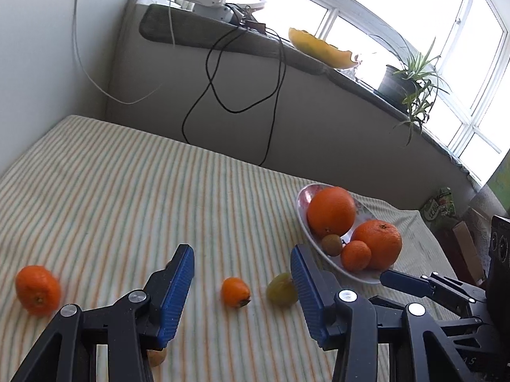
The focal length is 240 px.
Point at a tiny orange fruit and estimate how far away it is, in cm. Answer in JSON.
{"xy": [235, 292], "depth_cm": 19.3}
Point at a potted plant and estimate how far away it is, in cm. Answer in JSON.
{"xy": [410, 83], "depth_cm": 49.4}
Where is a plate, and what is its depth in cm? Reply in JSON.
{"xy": [302, 198], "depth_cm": 32.3}
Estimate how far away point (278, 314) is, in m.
0.21
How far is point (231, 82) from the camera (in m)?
0.50
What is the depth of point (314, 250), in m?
0.30
